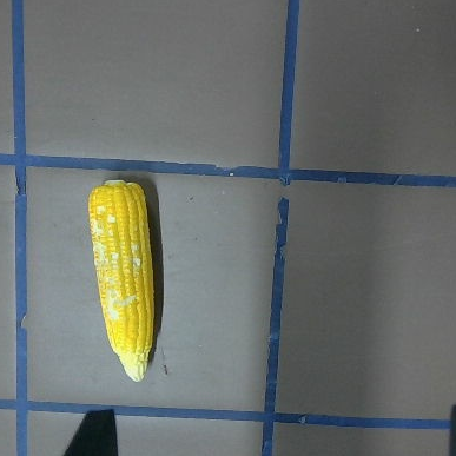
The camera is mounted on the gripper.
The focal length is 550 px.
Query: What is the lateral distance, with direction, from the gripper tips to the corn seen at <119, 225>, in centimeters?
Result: 11.2 centimeters left
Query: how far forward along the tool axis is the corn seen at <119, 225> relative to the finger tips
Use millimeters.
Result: 297 millimeters
